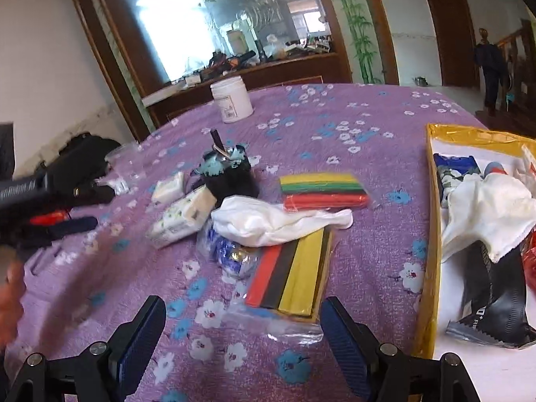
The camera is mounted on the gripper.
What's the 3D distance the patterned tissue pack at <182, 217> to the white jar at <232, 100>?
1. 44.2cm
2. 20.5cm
1.
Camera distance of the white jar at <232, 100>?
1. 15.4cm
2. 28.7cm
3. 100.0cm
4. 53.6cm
4.
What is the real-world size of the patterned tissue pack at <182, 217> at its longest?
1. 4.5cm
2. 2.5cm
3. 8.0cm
3.
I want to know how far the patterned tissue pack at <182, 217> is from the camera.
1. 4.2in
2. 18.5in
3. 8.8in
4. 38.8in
3.
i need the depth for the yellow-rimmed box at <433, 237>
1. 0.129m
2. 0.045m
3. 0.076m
1.
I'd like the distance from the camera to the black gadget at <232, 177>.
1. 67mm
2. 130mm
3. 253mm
3.
